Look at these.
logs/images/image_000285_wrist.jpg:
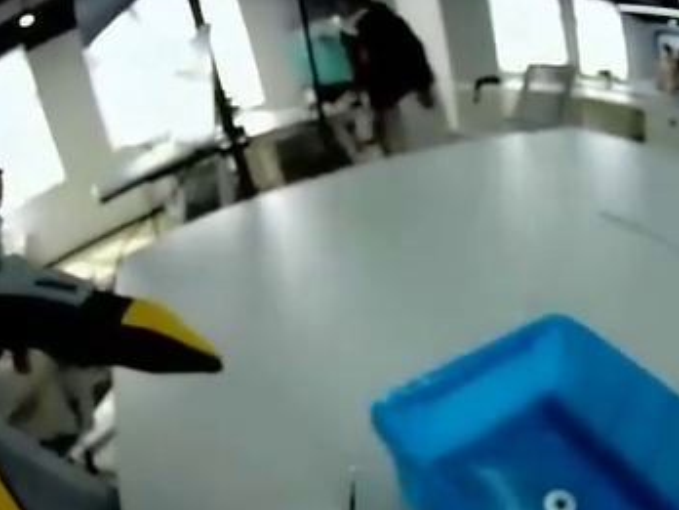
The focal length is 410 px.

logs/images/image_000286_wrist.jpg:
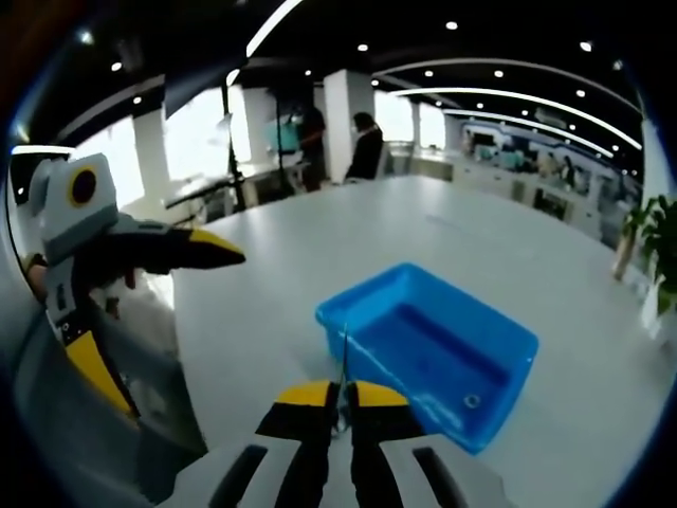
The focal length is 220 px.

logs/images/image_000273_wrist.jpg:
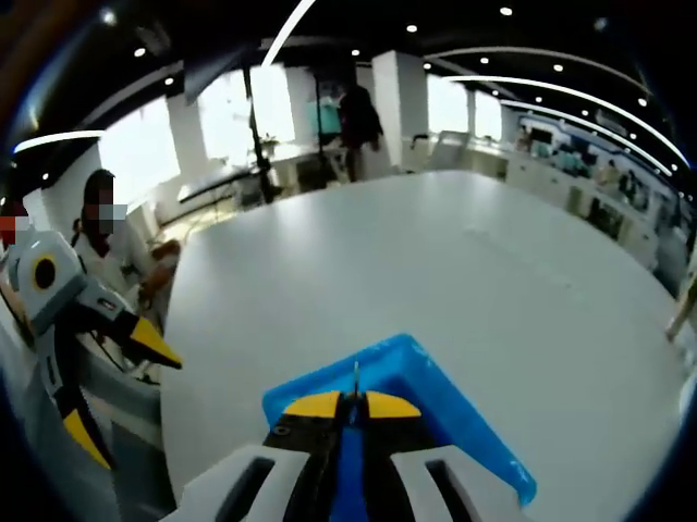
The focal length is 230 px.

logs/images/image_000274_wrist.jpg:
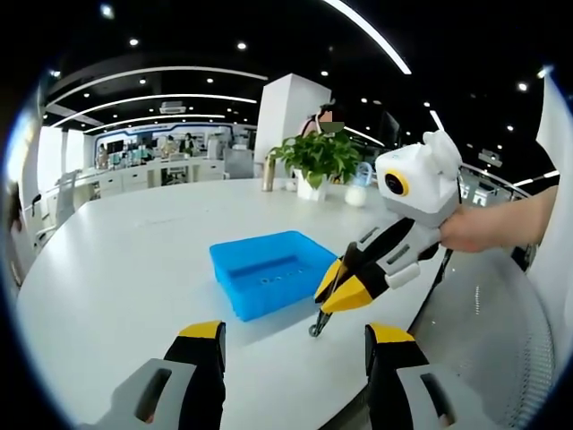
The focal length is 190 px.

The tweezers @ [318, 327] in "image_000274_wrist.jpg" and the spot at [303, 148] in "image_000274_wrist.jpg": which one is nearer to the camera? The tweezers @ [318, 327] in "image_000274_wrist.jpg"
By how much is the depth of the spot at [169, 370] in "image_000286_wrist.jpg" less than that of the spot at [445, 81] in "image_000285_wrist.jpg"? 348 cm
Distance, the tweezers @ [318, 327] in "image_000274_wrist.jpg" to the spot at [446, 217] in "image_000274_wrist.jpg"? Around 17 cm
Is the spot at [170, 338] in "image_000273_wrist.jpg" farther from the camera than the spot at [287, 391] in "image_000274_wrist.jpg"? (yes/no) Yes
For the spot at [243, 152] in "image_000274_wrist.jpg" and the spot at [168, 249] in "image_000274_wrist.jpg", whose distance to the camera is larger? The spot at [243, 152] in "image_000274_wrist.jpg"
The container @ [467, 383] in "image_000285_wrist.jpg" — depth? Around 18 cm
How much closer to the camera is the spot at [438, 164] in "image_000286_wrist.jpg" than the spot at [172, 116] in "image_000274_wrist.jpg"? 76 cm
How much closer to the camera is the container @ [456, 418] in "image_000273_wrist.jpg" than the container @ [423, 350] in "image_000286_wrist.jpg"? 7 cm
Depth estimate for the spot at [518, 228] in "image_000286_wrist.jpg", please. Around 47 cm
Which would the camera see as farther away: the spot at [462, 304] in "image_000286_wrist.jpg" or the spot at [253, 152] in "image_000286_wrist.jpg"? The spot at [253, 152] in "image_000286_wrist.jpg"
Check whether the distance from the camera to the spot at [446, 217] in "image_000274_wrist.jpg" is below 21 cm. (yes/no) Yes
